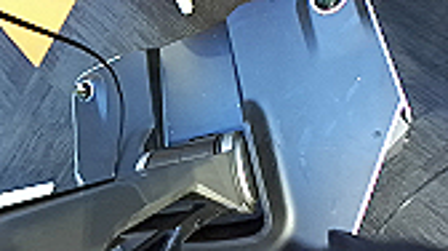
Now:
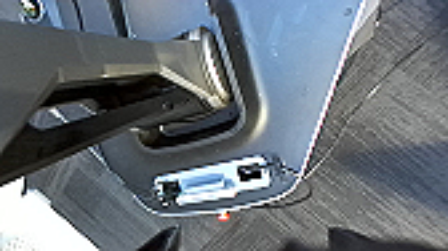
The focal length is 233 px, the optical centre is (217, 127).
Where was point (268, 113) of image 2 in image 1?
[294, 221]
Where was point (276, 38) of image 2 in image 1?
[305, 148]
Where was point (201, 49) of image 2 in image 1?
[233, 159]
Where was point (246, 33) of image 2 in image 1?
[275, 139]
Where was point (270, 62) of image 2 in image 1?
[299, 171]
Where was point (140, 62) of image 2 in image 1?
[179, 185]
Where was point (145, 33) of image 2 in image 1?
[179, 123]
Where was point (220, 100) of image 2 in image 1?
[246, 207]
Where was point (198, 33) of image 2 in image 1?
[231, 141]
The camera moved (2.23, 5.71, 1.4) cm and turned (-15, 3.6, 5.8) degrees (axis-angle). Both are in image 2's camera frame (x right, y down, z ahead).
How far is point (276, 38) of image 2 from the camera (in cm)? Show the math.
Match in image 1: (305, 148)
Lens distortion: small
Without the rotation = (305, 148) rotated by (15, -3.6, -5.8) degrees = (288, 79)
Parallax in y = 79 − 38 = 41 px
Pixels from centre = 79 − 127 = -48 px
Depth = (focal length × move down − pixels from centre × move ahead) ÷ parallax = (233 × 5.71 − (-48) × 1.4) ÷ 41 = (1330.43 − (-67.2)) ÷ 41 = 1397.63 ÷ 41 = 34.1 cm
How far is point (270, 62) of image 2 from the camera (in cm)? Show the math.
Match in image 1: (299, 171)
Lens distortion: small
Without the rotation = (299, 171) rotated by (15, -3.6, -5.8) degrees = (283, 102)
Parallax in y = 102 − 62 = 40 px
Pixels from centre = 102 − 127 = -25 px
Depth = (focal length × move down − pixels from centre × move ahead) ÷ parallax = (233 × 5.71 − (-25) × 1.4) ÷ 40 = (1330.43 − (-35)) ÷ 40 = 1365.43 ÷ 40 = 34.1 cm
